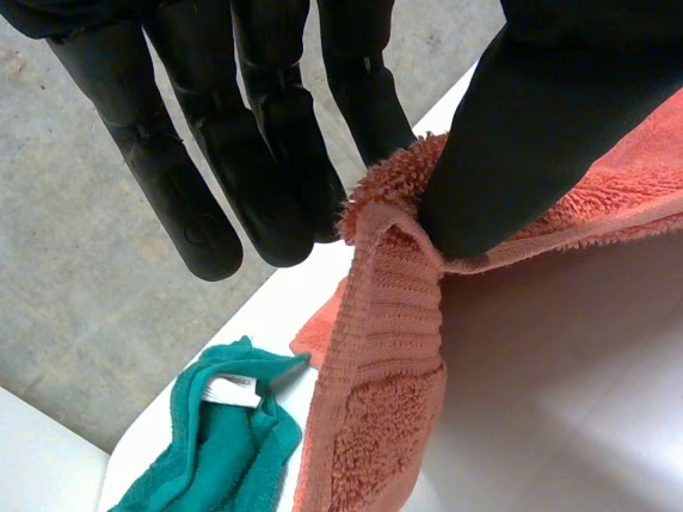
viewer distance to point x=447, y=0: 73.4 cm.
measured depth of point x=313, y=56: 67.8 cm.
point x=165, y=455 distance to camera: 38.5 cm.
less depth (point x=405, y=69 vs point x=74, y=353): Point x=74, y=353.
